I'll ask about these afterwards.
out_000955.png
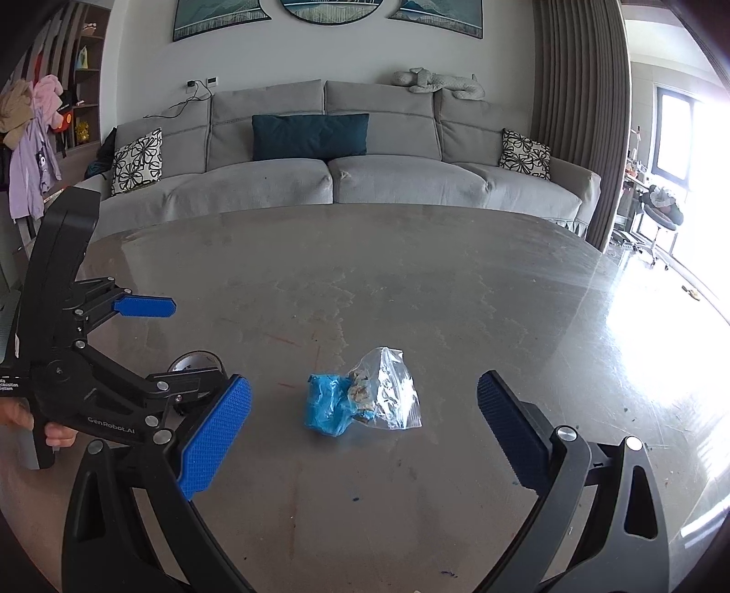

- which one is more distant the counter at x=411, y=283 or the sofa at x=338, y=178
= sofa
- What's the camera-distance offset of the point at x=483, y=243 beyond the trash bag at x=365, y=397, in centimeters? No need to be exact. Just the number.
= 26
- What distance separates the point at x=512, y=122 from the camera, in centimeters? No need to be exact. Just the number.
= 162
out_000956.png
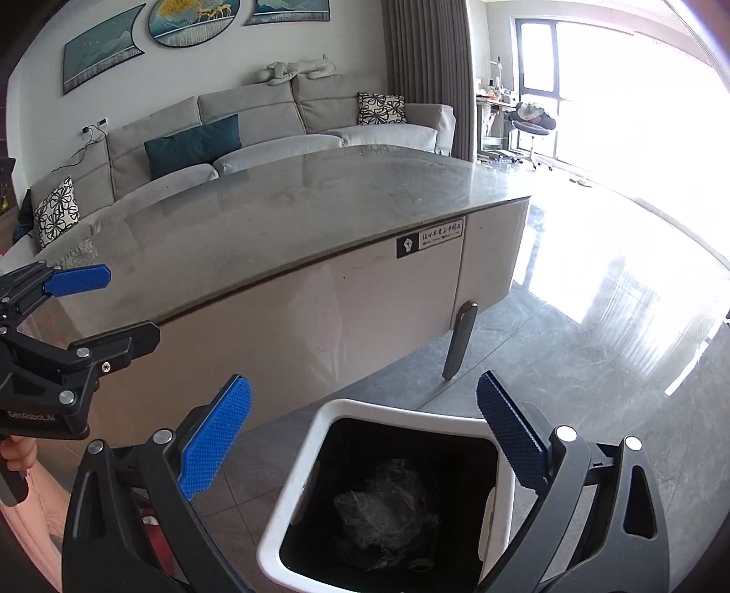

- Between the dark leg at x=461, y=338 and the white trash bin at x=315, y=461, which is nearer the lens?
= white trash bin
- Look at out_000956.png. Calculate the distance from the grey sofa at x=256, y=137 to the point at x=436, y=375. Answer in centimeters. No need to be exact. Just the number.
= 185
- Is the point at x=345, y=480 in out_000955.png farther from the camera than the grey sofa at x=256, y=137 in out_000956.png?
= No
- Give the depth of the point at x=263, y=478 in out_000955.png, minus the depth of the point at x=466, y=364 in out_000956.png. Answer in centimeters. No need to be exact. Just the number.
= -51
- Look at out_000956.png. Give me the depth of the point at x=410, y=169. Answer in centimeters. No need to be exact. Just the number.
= 53
